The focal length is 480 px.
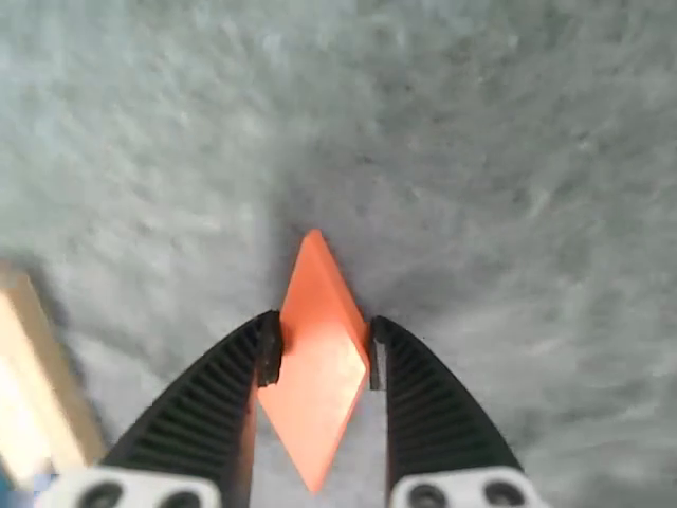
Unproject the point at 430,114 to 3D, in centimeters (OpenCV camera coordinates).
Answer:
(1.8, -3.1, 10.5)

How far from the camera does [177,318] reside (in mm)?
129

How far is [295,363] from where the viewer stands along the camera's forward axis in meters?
0.126

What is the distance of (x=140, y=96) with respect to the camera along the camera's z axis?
0.106 metres

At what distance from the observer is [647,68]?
100 mm

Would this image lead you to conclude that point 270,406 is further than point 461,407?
Yes

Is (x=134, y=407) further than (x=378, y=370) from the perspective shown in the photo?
Yes

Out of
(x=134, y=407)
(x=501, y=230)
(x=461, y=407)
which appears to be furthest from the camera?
(x=134, y=407)

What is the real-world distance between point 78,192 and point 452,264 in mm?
93

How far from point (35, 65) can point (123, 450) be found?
0.083 metres

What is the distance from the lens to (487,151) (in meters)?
0.108

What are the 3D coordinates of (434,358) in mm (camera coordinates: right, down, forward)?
(19, 23, 107)

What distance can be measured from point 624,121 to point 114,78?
0.112m

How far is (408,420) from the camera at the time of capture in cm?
9.2

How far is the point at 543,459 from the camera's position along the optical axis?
0.473ft

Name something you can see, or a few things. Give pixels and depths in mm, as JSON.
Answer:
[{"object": "orange parallelogram", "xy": [315, 369], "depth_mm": 124}]

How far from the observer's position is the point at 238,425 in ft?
0.295

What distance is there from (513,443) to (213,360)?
94 mm
